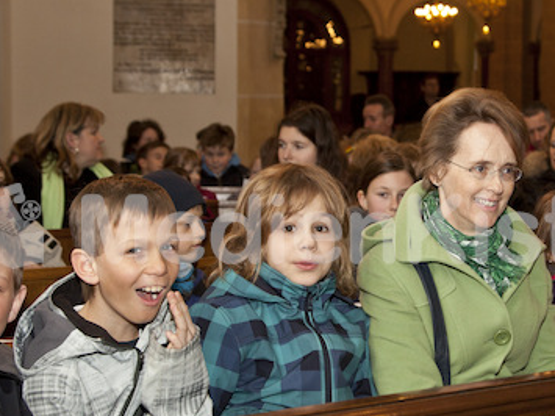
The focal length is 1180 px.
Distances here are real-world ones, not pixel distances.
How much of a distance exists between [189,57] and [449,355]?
8789 millimetres

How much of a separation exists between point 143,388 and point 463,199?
0.97 metres

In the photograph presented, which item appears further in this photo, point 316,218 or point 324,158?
point 324,158

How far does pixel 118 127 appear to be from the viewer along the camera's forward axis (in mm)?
11324

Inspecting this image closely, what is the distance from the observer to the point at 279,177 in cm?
308

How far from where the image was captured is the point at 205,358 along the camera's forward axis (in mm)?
2864

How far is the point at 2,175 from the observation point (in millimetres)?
4894

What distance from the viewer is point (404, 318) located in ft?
9.26

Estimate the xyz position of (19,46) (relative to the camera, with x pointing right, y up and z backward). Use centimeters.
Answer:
(-244, 153, -1122)

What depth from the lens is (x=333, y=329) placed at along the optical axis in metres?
2.98

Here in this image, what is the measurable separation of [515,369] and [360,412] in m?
1.07

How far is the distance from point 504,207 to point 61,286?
1130 mm

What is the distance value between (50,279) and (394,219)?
1624 millimetres

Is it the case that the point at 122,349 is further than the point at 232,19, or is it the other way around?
the point at 232,19

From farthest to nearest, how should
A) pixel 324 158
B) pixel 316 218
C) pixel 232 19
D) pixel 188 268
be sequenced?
pixel 232 19
pixel 324 158
pixel 188 268
pixel 316 218

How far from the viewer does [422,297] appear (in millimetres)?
2828

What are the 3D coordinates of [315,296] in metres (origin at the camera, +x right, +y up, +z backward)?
(0.10, -0.23, -3.02)

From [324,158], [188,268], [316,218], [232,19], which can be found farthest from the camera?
[232,19]

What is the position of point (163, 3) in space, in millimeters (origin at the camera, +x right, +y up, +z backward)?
(-1087, 1944, -11278)

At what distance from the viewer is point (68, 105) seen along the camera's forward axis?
6510 mm

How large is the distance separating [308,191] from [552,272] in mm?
1173

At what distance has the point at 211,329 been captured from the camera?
290cm
